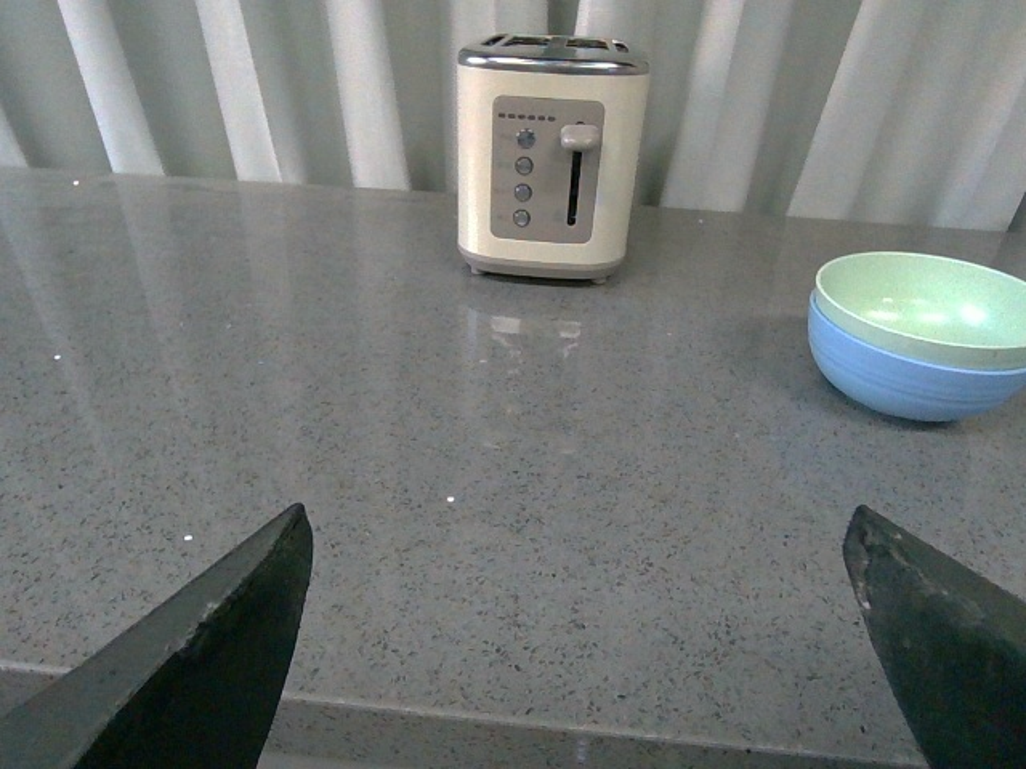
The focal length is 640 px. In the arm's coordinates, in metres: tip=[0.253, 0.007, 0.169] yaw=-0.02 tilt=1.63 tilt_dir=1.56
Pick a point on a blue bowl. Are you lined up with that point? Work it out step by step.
Blue bowl: pixel (900, 385)
Going straight down, the gripper lands: below the picture
Error right in the picture ≈ 0.221 m
Error up in the picture ≈ 0.254 m
Picture right, in the arm's axes = (cos(yaw), sin(yaw)) = (cos(-0.02), sin(-0.02)) = (1.000, -0.020)
Picture up, in the arm's axes = (-sin(yaw), cos(yaw)) = (0.020, 1.000)
Move = error right · picture right + error up · picture up = 0.221 · (1.000, -0.020) + 0.254 · (0.020, 1.000) = (0.226, 0.250) m
Target = tip + move = (0.253, 0.007) + (0.226, 0.250) = (0.479, 0.257) m
Length of the move = √(0.226² + 0.250²) = 0.337 m
Lined up (within 0.02 m)? 0.337 ≥ 0.02, so no
